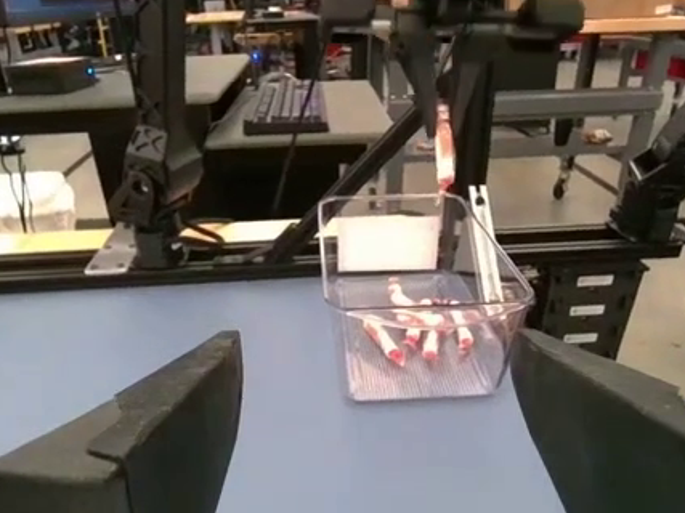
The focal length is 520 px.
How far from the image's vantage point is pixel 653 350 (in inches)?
70.76

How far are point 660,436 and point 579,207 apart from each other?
120.62 inches

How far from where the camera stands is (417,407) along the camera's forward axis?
41.9 centimetres

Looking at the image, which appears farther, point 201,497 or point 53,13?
point 53,13

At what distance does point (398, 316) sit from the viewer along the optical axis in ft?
1.210

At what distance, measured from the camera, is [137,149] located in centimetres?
54.5

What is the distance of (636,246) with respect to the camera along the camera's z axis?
0.638m

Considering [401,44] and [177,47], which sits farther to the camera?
[177,47]

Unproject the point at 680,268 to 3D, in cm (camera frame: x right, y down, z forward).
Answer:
(149.3, 5.5, 232.0)

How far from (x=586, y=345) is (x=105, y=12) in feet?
3.619

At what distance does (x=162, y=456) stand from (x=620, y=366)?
0.238ft

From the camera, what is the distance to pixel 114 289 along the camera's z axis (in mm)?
596

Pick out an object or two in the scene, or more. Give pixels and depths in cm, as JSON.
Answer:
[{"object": "keyboard", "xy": [289, 109], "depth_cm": 103.0}]

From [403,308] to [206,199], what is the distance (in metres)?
0.668

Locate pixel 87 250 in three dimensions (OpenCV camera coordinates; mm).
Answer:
(-322, -7, 646)

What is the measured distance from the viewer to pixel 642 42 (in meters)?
2.481

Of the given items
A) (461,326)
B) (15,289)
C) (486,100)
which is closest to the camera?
(461,326)

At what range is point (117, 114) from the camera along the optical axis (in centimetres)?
91.5
